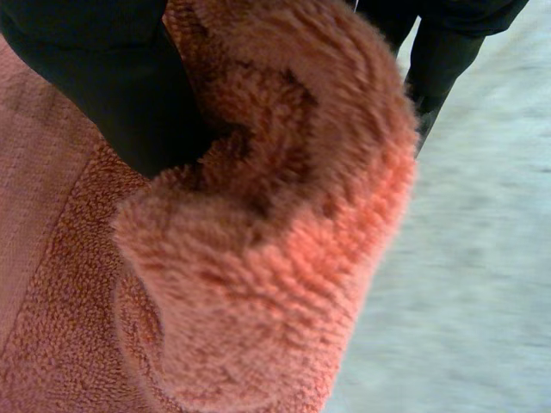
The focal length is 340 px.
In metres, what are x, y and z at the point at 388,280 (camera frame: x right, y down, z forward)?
(0.180, 0.120, 0.524)

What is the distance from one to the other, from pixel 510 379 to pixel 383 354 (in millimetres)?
164

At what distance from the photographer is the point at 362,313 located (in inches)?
20.54

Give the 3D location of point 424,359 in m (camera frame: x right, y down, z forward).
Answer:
(0.218, 0.225, 0.485)

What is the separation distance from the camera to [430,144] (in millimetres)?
563

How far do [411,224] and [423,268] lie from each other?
70 millimetres

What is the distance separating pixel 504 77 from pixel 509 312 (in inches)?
14.88

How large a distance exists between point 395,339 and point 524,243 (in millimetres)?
235

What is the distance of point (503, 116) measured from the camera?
1.787 ft

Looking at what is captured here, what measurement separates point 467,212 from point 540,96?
22.5 cm

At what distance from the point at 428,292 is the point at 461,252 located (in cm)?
7.9

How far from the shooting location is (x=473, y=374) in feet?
1.529

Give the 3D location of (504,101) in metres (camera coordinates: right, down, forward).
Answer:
(0.381, -0.168, 0.551)

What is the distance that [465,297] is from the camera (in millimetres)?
493

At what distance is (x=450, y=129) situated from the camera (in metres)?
0.561

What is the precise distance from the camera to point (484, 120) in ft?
1.809

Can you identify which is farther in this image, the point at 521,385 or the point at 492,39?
the point at 492,39

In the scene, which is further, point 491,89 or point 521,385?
point 491,89

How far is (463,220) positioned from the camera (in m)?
0.520

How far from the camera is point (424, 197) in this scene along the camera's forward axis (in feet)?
1.783
